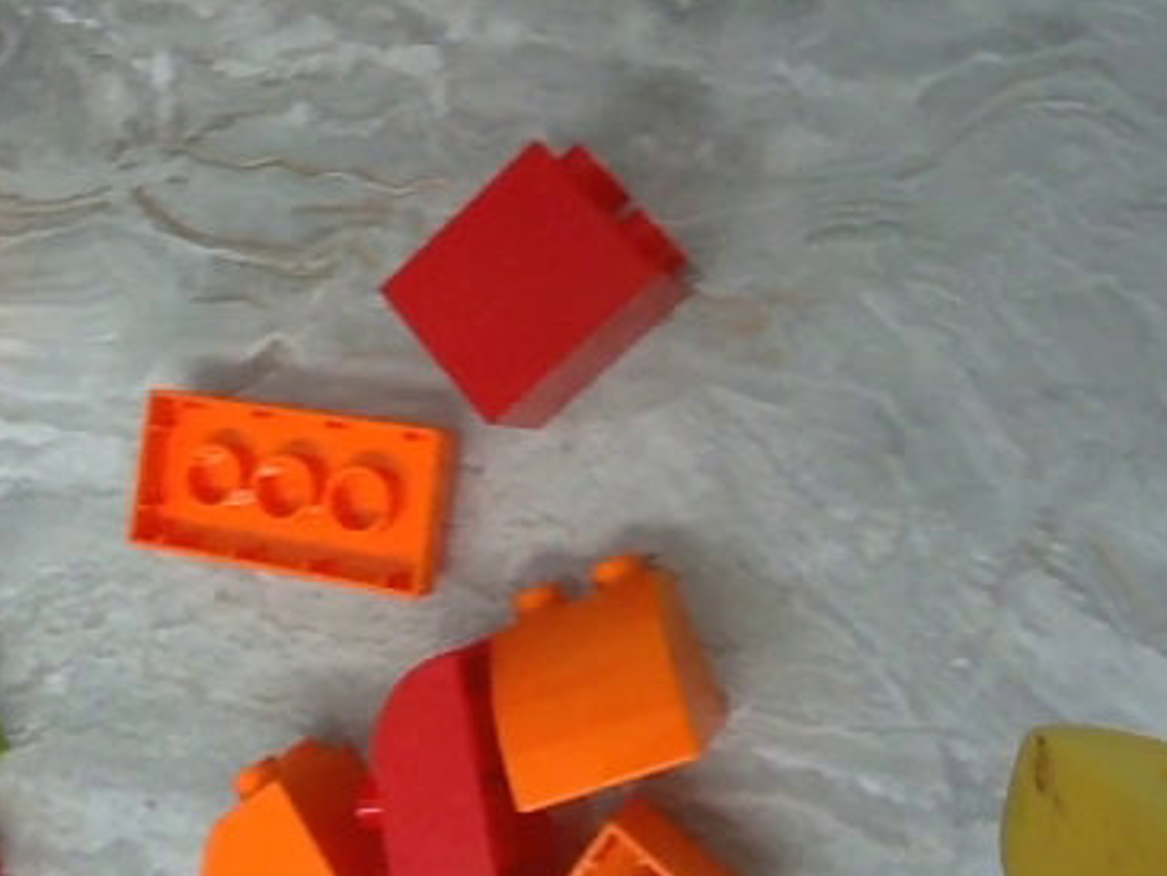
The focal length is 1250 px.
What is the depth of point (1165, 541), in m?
0.20
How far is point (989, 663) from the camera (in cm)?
20.7
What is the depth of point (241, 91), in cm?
26.8
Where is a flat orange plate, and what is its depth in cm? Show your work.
Location: (292, 490)
Opposite edges: (280, 570), (306, 409)
Span in the image = sqrt((306 - 280)^2 + (570 - 409)^2) = 163 px
True span: about 3.2 cm
Depth = focal length * true span / span in the image = 1250 * 3.2 / 163 = 24.5 cm
